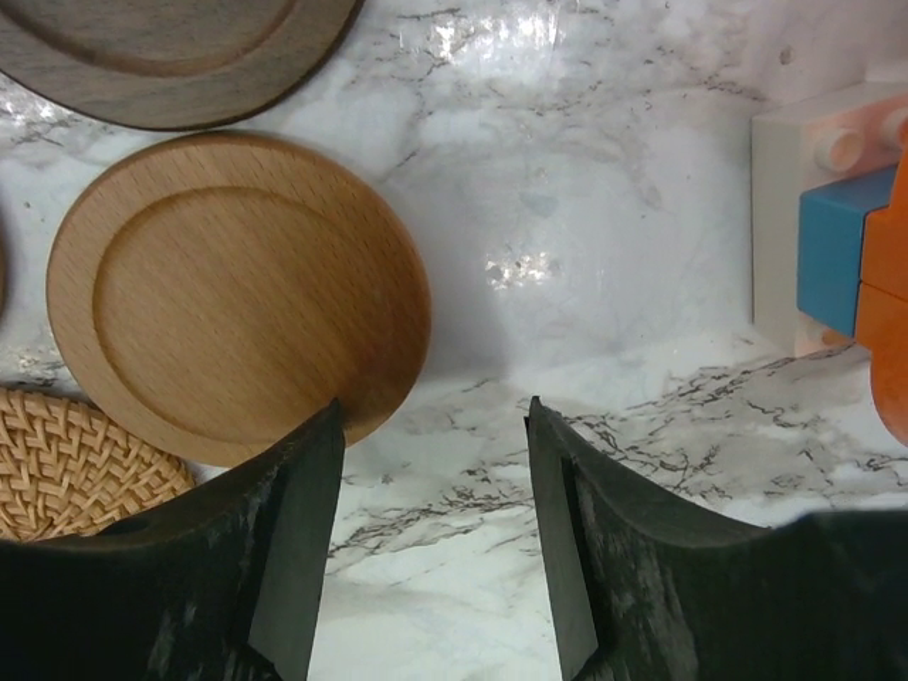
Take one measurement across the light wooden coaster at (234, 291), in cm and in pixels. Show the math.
True span ≈ 8.9 cm
Edge pixels: (52, 331), (420, 262)
Span in the image = √((420 − 52)² + (331 − 262)²) = 374 px
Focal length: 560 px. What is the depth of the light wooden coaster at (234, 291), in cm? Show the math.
Distance from the camera = focal length × true span / span in the image = 560 × 8.9 / 374 = 13.3 cm
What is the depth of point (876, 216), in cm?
11.2
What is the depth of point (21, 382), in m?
0.14
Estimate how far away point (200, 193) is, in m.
0.12
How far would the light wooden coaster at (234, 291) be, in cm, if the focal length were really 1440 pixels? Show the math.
Distance from the camera = focal length × true span / span in the image = 1440 × 8.9 / 374 = 34.3 cm
